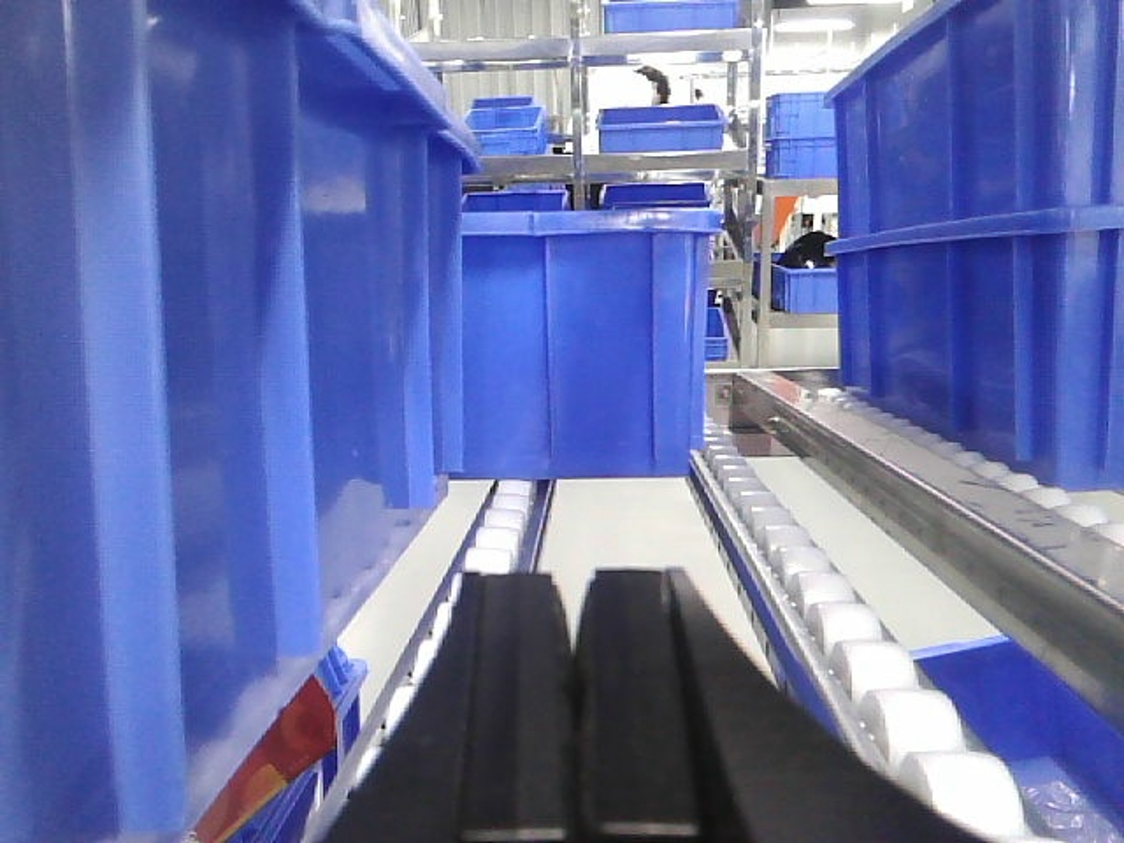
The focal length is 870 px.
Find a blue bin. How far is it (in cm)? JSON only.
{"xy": [583, 299], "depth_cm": 55.1}
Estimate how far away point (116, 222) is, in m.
0.151
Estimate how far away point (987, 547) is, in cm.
48.3
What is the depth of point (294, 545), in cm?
22.8
